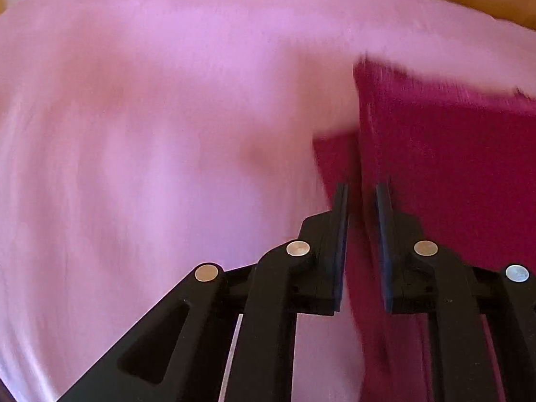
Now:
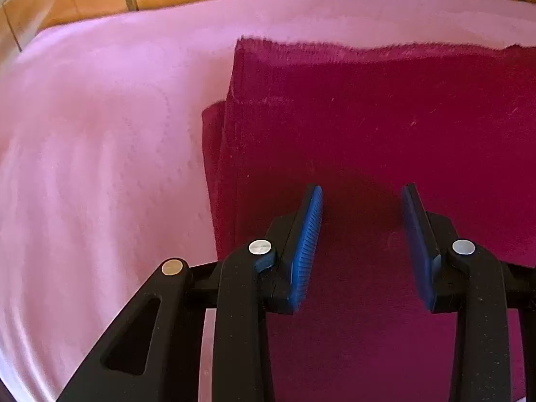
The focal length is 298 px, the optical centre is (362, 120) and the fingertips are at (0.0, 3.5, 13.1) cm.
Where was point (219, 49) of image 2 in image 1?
[304, 41]
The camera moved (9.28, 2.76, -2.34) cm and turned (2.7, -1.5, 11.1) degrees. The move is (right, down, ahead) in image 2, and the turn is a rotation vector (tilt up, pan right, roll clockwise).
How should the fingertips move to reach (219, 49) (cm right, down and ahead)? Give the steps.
Match in image 1: (304, 41)
Lens distortion: too large to triangulate
Estimated depth ~ 27.4 cm
Right of the camera ~ -14.6 cm
Down from the camera ~ -7.3 cm
From the fingertips = (right, down, depth) - fingertips = (-14.6, -7.3, 27.4) - (0.0, 3.5, 13.1) = (-14.6, -10.8, 14.3) cm
Between the fingers? no
